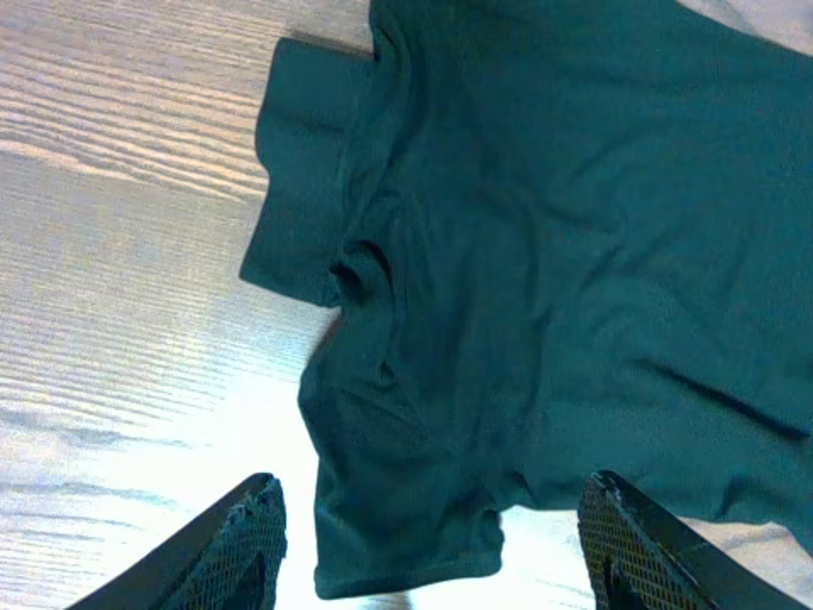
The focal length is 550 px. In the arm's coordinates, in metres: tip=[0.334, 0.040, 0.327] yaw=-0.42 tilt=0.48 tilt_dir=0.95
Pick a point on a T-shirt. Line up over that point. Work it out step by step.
T-shirt: at (620, 214)
Spot straight below the gripper: (385, 356)
Offset right in the image ≈ 0.189 m
Offset up in the image ≈ 0.114 m
Image right, in the arm's axes = (cos(yaw), sin(yaw)) = (cos(-0.42), sin(-0.42)) = (0.913, -0.408)
Image up, in the arm's axes = (-sin(yaw), cos(yaw)) = (0.408, 0.913)
Move = offset right · image right + offset up · image up = 0.189 · (0.913, -0.408) + 0.114 · (0.408, 0.913) = (0.219, 0.027) m
New position = tip + move = (0.334, 0.040) + (0.219, 0.027) = (0.553, 0.067) m
Distance to move = √(0.219² + 0.027²) = 0.221 m
Already lined up (within 0.02 m)? 0.221 ≥ 0.02, so no
